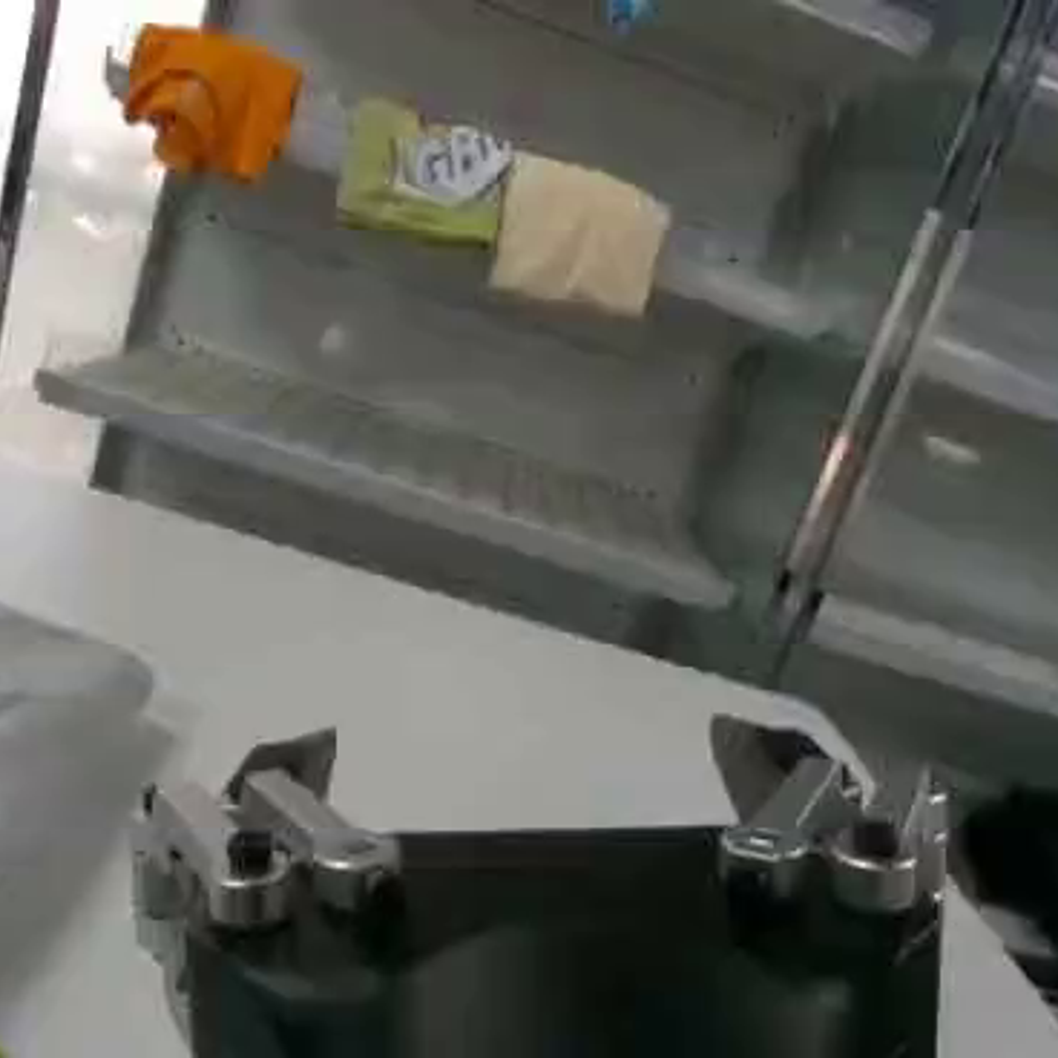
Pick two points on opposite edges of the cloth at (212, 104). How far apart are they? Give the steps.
True span ≈ 18.6 cm
Edge pixels: (126, 89), (290, 119)
Span in pixels = √((290 − 126)² + (119 − 89)²) = 167 px
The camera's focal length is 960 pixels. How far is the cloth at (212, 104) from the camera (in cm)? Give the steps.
Distance from the camera = focal length × true span ÷ span in pixels = 960 × 18.6 ÷ 167 = 106.9 cm
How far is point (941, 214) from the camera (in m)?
1.019
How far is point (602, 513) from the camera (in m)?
1.382
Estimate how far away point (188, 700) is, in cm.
42.6
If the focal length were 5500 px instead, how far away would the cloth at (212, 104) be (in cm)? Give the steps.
Distance from the camera = focal length × true span ÷ span in pixels = 5500 × 18.6 ÷ 167 = 612.6 cm
